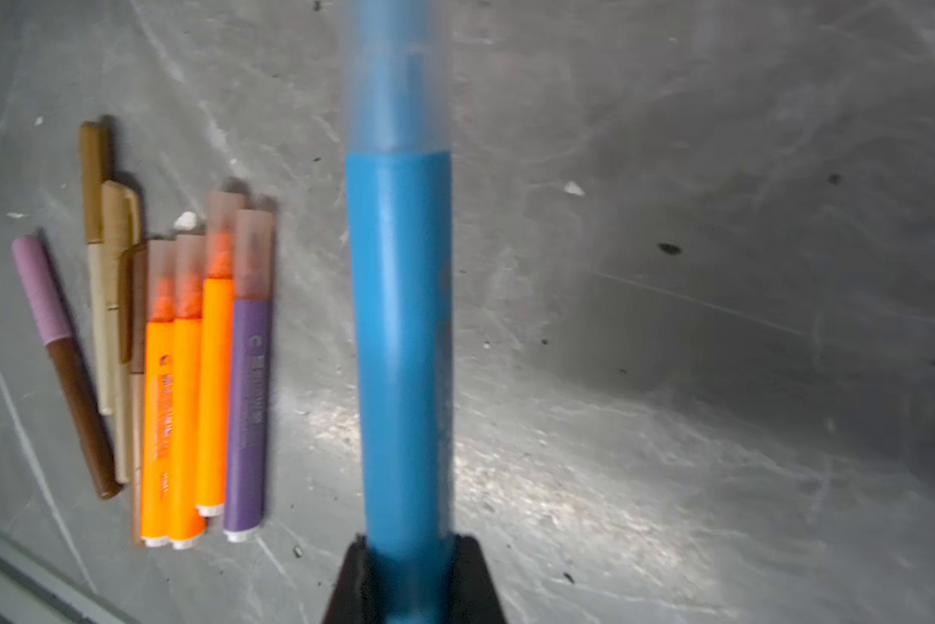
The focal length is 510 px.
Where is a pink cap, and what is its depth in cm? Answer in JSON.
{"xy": [34, 266], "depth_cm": 26.9}
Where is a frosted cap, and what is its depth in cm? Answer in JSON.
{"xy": [251, 222], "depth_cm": 21.6}
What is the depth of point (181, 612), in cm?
24.5
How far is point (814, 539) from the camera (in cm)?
15.2
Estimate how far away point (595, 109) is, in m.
0.174
